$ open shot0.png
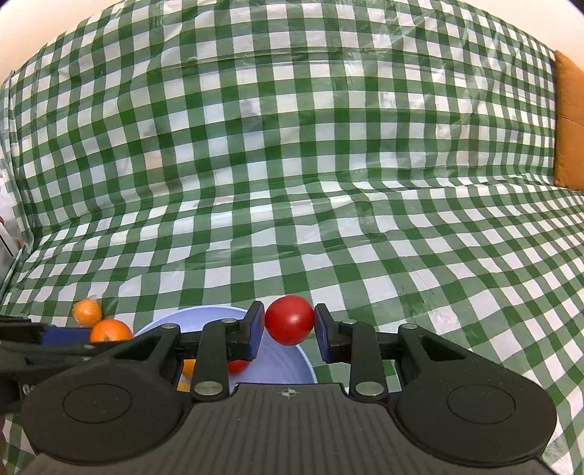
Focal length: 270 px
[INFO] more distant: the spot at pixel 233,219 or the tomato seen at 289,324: The spot at pixel 233,219
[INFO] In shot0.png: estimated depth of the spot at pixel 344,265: 32.3 cm
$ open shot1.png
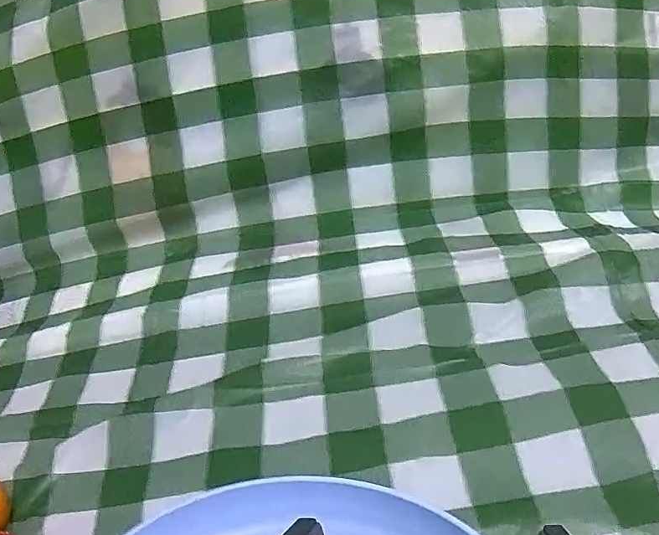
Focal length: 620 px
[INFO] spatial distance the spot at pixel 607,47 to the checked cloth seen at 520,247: 18.4 cm
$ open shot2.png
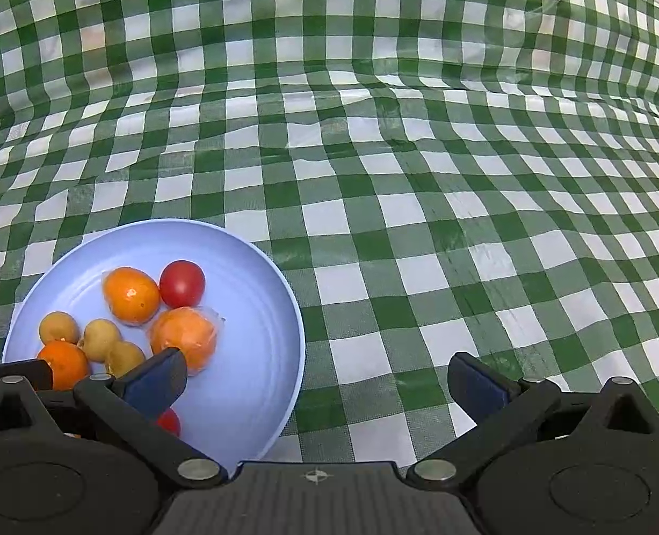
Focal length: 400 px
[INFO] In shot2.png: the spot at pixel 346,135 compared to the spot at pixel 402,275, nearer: The spot at pixel 402,275
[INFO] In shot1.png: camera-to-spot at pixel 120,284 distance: 47.3 cm
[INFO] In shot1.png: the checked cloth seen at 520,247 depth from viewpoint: 41.6 cm
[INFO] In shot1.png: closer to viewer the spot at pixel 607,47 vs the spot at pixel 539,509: The spot at pixel 539,509
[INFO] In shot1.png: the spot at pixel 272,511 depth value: 25.0 cm
